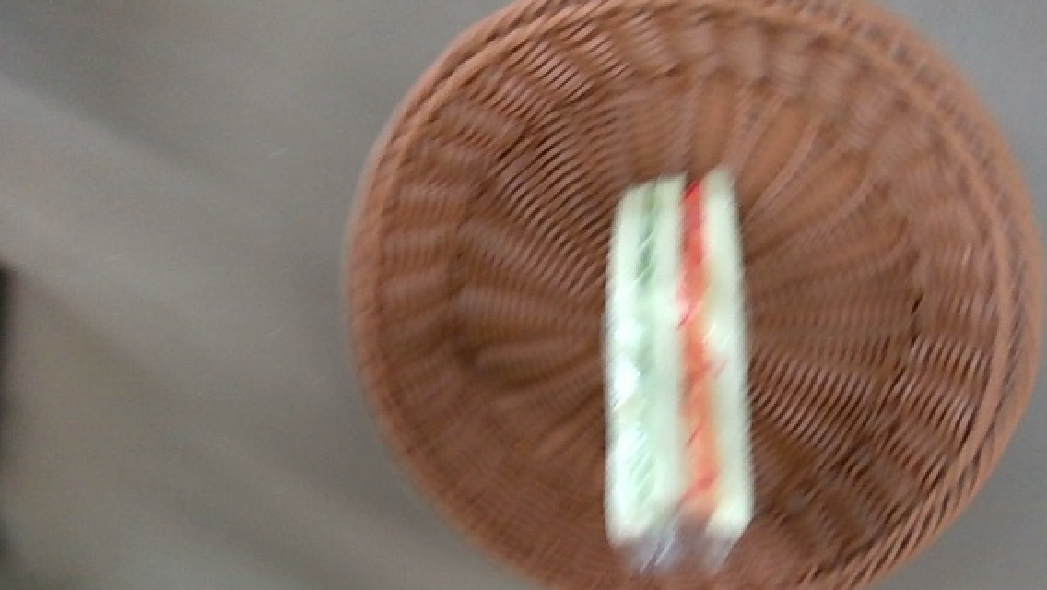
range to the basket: 14 inches
